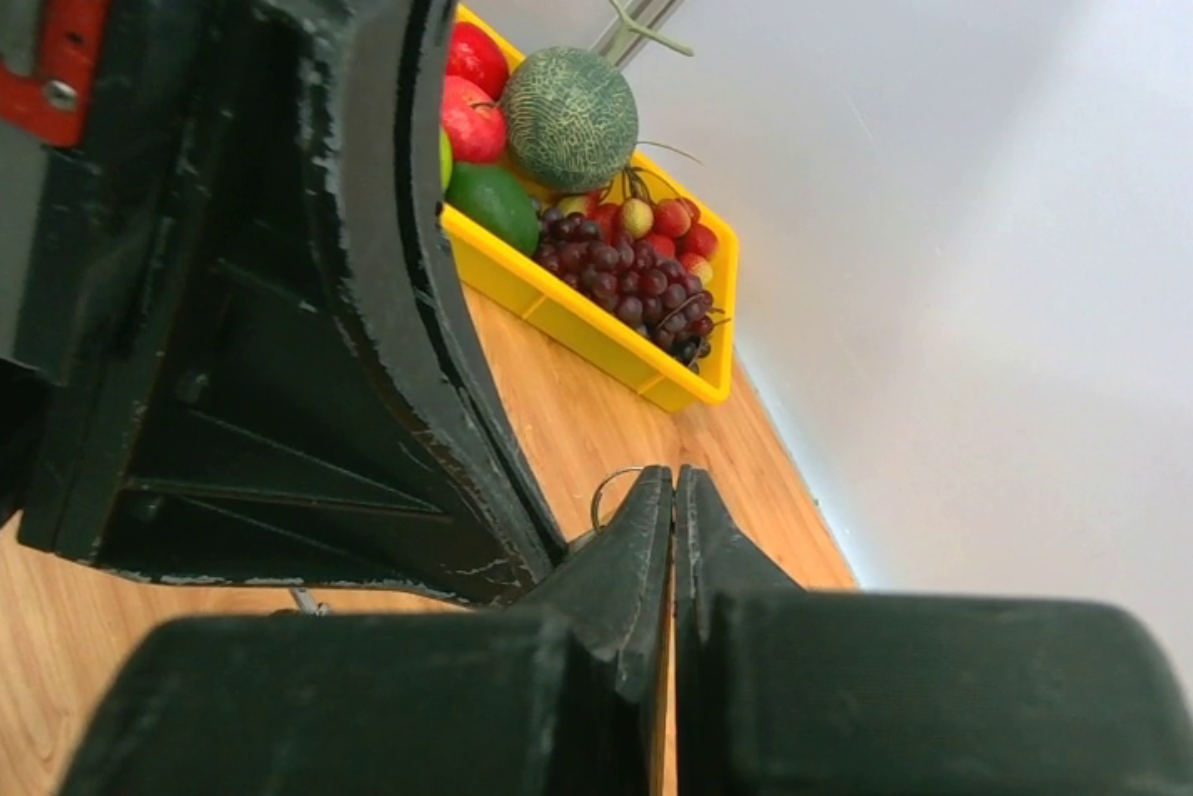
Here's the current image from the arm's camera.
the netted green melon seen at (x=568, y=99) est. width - 4 inches
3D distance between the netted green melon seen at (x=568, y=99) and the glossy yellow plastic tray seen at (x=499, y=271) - 6 inches
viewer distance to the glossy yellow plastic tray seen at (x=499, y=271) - 22 inches
